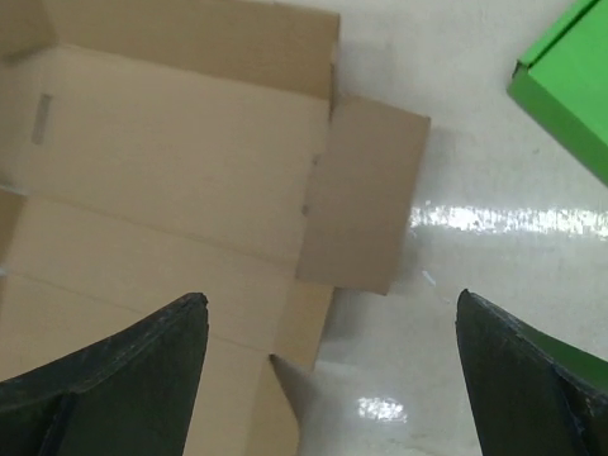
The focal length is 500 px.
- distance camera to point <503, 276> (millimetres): 247
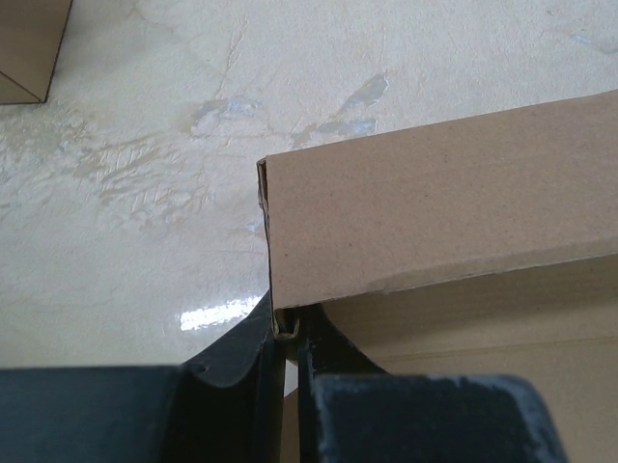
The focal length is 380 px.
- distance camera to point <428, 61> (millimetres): 213
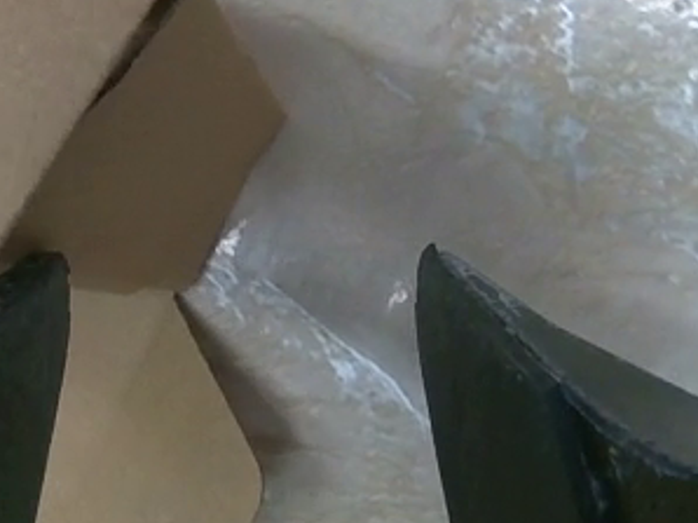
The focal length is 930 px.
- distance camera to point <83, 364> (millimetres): 226
